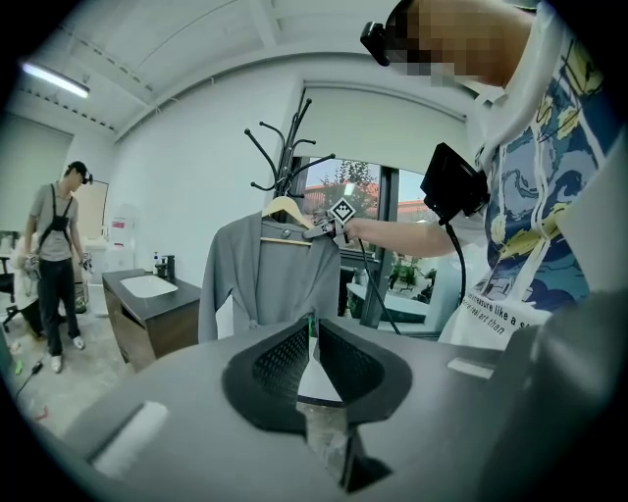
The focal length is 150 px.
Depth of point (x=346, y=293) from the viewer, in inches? 42.0 in
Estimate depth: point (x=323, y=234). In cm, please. 52.1 cm
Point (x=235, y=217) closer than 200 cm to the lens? yes
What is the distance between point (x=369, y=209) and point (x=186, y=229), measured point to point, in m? 1.331 m
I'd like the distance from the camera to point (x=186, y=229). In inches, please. 34.5 in
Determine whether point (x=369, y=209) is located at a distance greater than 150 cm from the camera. no
